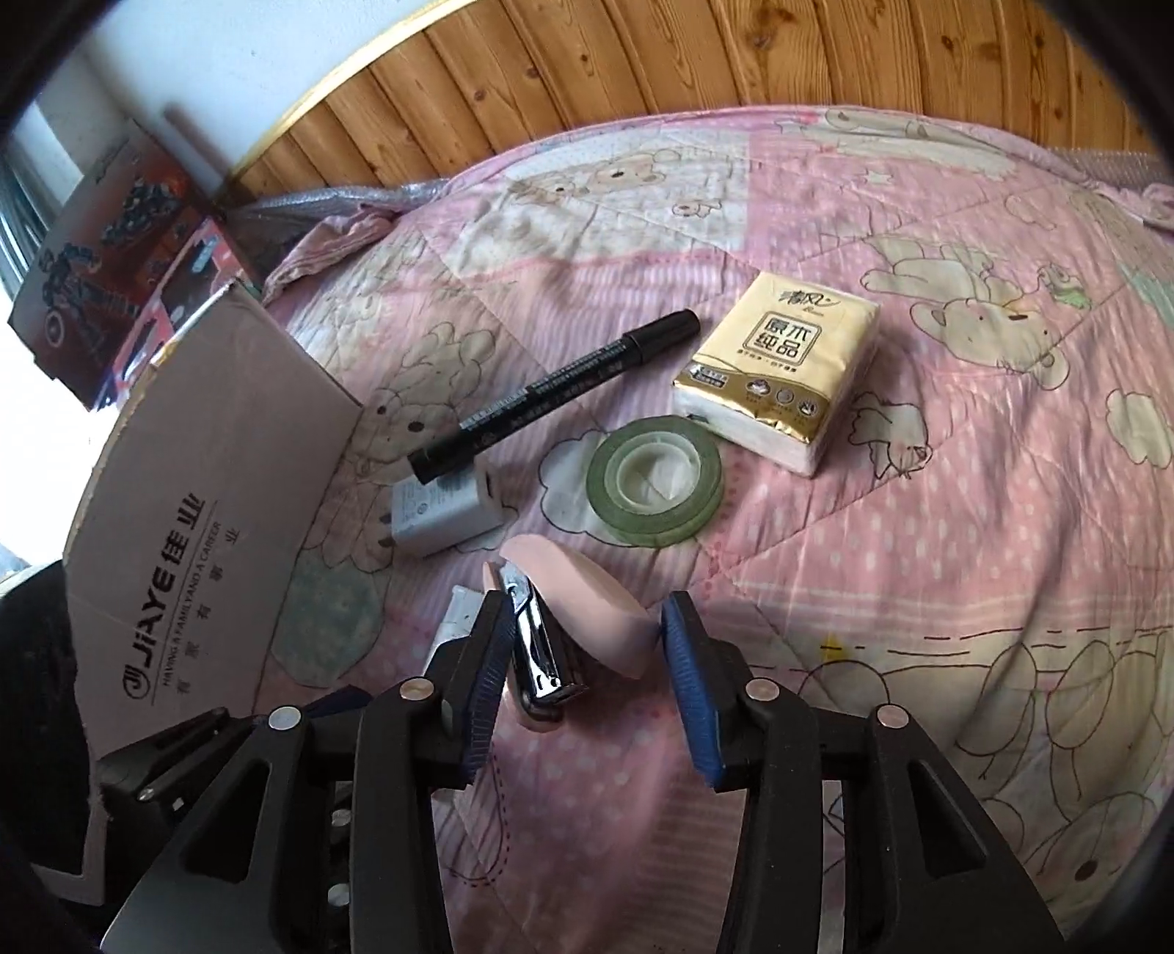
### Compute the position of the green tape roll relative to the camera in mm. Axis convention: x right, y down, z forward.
(26, -3, 157)

